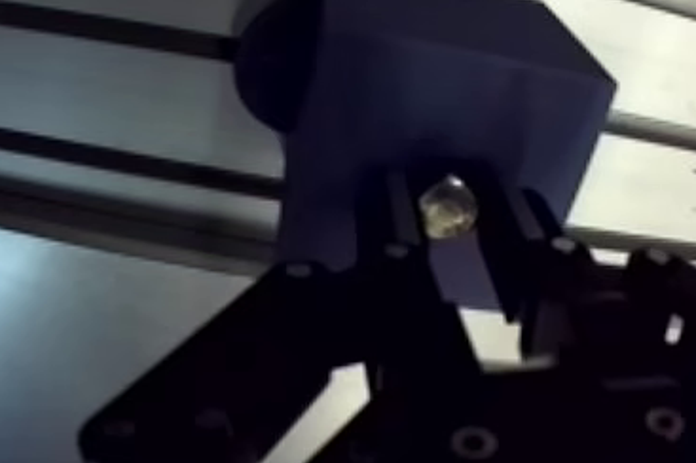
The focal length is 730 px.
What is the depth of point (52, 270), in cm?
26.6
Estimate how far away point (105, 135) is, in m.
0.25
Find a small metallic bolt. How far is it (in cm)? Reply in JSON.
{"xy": [446, 209], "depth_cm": 17.4}
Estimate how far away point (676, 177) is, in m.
0.26
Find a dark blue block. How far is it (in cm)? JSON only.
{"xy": [431, 97], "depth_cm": 17.1}
